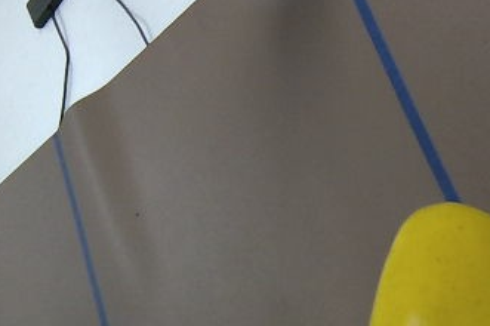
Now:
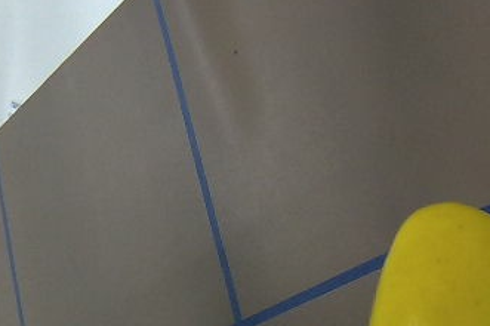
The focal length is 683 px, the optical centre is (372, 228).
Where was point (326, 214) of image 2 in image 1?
out of view
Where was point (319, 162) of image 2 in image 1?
[218, 325]
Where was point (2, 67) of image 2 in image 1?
out of view
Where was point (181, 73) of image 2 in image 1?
[86, 229]
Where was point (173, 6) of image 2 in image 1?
[78, 164]
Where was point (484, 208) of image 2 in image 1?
out of view
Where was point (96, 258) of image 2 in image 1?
out of view
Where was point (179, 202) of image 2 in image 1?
out of view
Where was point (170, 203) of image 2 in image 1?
out of view
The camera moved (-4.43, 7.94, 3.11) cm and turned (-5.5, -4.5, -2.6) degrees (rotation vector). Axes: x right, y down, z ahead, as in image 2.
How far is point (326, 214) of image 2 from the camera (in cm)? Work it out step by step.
Match in image 1: out of view, so can't triangulate
Estimated depth ≈ 58.4 cm
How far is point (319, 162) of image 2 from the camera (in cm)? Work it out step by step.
Match in image 1: (218, 325)
Lens distortion: small
Without the rotation = (218, 325) rotated by (5.5, 4.5, 2.6) degrees = (272, 252)
Parallax in y = 252 − 162 = 90 px
Pixels from centre = 252 − 228 = 24 px
Depth = (focal length × move down − pixels from centre × move ahead) ÷ parallax = (683 × 7.94 − 24 × 3.11) ÷ 90 = (5423.02 − 74.64) ÷ 90 = 5348.38 ÷ 90 = 59.4 cm
